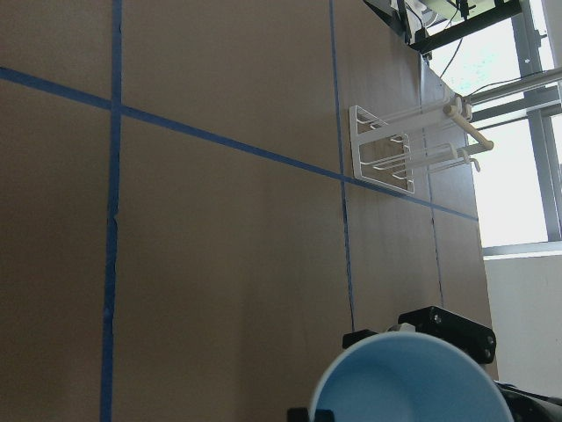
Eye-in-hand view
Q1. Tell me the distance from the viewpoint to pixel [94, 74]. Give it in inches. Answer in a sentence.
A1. In this image, the depth of pixel [94, 74] is roughly 14.4 inches.

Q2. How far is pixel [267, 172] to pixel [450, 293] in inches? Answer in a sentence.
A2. The distance separating pixel [267, 172] and pixel [450, 293] is roughly 26.4 inches.

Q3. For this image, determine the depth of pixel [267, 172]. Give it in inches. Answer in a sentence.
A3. Relative to the camera, pixel [267, 172] sits at a depth of 20.9 inches.

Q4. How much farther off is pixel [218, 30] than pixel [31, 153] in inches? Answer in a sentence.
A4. Taking pixel [31, 153] as the reference, pixel [218, 30] is farther away by 7.2 inches.

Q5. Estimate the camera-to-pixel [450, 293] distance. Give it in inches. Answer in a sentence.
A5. Pixel [450, 293] sits 38.9 inches from the camera.

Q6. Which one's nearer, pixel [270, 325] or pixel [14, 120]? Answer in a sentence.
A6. Depth-wise, of pixel [270, 325] and pixel [14, 120], the nearer is pixel [14, 120].

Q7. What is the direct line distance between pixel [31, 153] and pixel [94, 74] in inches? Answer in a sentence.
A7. The segment joining pixel [31, 153] and pixel [94, 74] has a length of 3.8 inches.

